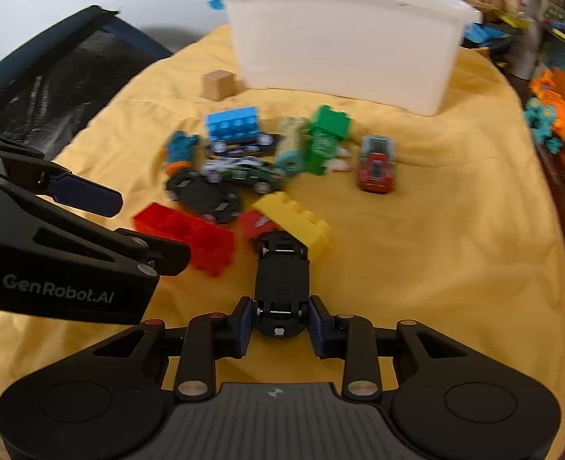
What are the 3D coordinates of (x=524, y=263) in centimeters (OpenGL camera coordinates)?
(17.8, -2.3, -15.5)

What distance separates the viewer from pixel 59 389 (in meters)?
0.043

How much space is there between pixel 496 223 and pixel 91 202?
0.911 feet

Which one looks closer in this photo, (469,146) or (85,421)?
(85,421)

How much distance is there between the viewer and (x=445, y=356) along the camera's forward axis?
69mm

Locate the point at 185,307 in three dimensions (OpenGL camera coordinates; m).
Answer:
(-0.058, -0.046, -0.162)

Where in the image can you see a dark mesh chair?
(59, 76)

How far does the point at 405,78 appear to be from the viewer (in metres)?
0.247

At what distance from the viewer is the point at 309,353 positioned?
14.6 cm

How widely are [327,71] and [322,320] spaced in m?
0.264

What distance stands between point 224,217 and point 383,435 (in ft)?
0.552

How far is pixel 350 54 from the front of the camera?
0.244 meters

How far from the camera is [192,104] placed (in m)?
0.293

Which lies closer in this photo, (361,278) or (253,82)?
(361,278)

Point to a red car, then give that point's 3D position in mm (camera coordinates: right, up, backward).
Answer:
[256, 223], at (-16, 4, -177)

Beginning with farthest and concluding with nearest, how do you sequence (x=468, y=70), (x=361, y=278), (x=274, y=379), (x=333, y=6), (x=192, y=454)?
(x=468, y=70) > (x=333, y=6) > (x=361, y=278) > (x=274, y=379) > (x=192, y=454)

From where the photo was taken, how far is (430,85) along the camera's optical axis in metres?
0.242

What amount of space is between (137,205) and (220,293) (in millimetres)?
109

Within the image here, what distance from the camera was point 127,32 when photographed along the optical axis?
51.7 centimetres

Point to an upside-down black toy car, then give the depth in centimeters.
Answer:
(282,282), 13.5 centimeters

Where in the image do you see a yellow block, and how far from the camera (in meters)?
(295, 219), 0.172 meters
